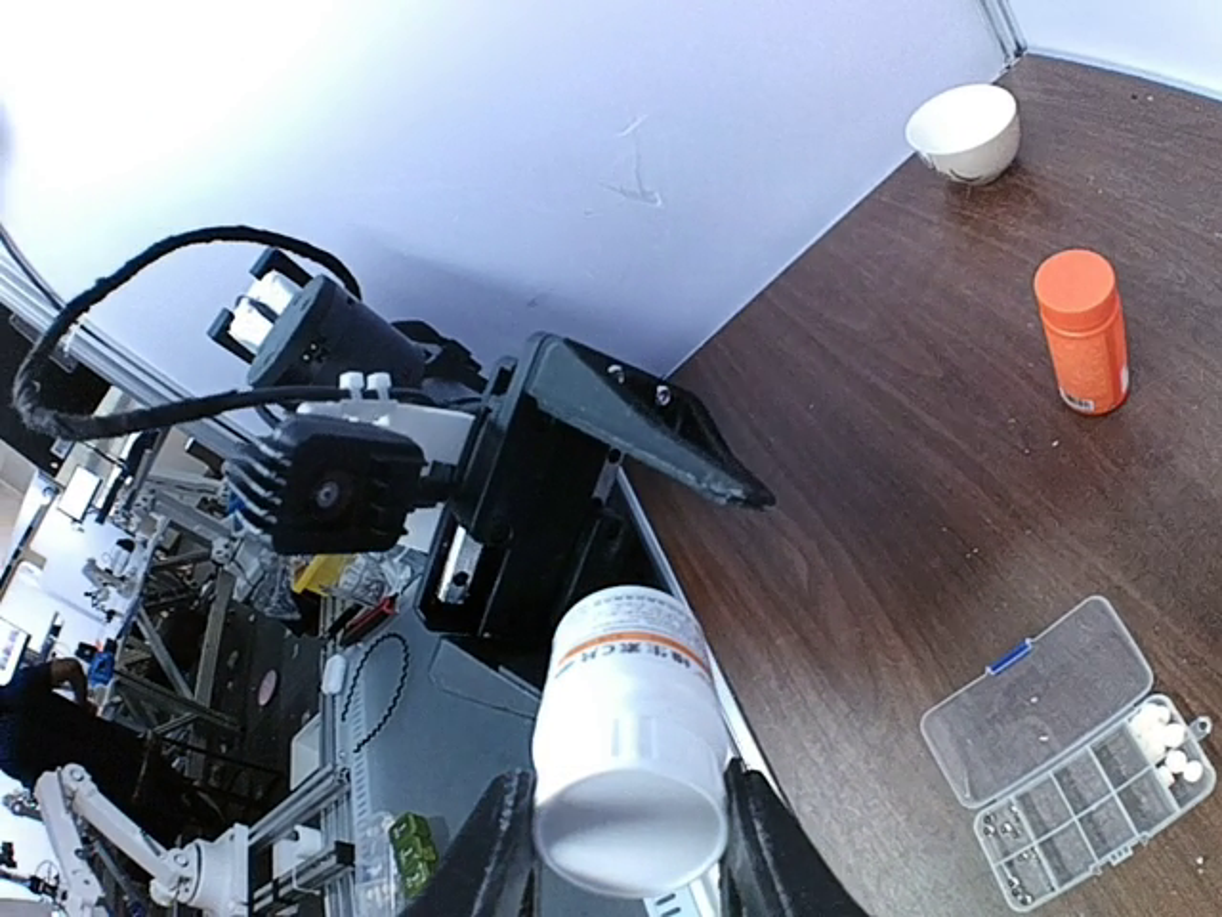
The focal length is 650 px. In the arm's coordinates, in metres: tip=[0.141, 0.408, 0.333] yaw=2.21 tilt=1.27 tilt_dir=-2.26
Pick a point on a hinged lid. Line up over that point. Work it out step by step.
Hinged lid: at (1045, 698)
Spot straight below the gripper: (630, 800)
Gap right in the image ≈ 0.059 m
Gap up in the image ≈ 0.081 m
Image right, in the arm's axes = (cos(yaw), sin(yaw)) = (cos(2.21), sin(2.21)) = (-0.597, 0.803)
Image up, in the arm's axes = (-sin(yaw), cos(yaw)) = (-0.803, -0.597)
Move = gap right * image right + gap up * image up = 0.059 * (-0.597, 0.803) + 0.081 * (-0.803, -0.597) = (-0.100, -0.001) m
Goal = tip + move = (0.141, 0.408) + (-0.100, -0.001) = (0.041, 0.407) m
Length of the move = sqrt((-0.100)^2 + (-0.001)^2) = 0.100 m
Already lined up (within 0.02 m)? 0.100 >= 0.02, so no
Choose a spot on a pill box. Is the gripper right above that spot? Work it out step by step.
Pill box: at (1033, 746)
Spot straight below the gripper: (630, 800)
Gap right in the image ≈ 0.044 m
Gap up in the image ≈ 0.056 m
Image right, in the arm's axes = (cos(yaw), sin(yaw)) = (cos(2.21), sin(2.21)) = (-0.597, 0.803)
Image up, in the arm's axes = (-sin(yaw), cos(yaw)) = (-0.803, -0.597)
Move = gap right * image right + gap up * image up = 0.044 * (-0.597, 0.803) + 0.056 * (-0.803, -0.597) = (-0.071, 0.002) m
Goal = tip + move = (0.141, 0.408) + (-0.071, 0.002) = (0.070, 0.410) m
Length of the move = sqrt((-0.071)^2 + 0.002^2) = 0.071 m
Lined up (within 0.02 m)? 0.071 >= 0.02, so no
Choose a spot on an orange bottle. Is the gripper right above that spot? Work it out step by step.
Orange bottle: at (1075, 281)
Spot straight below the gripper: (630, 800)
Gap right in the image ≈ 0.178 m
Gap up in the image ≈ 0.255 m
Image right, in the arm's axes = (cos(yaw), sin(yaw)) = (cos(2.21), sin(2.21)) = (-0.597, 0.803)
Image up, in the arm's axes = (-sin(yaw), cos(yaw)) = (-0.803, -0.597)
Move = gap right * image right + gap up * image up = 0.178 * (-0.597, 0.803) + 0.255 * (-0.803, -0.597) = (-0.311, -0.009) m
Goal = tip + move = (0.141, 0.408) + (-0.311, -0.009) = (-0.170, 0.399) m
Length of the move = sqrt((-0.311)^2 + (-0.009)^2) = 0.311 m
Lined up (within 0.02 m)? 0.311 >= 0.02, so no
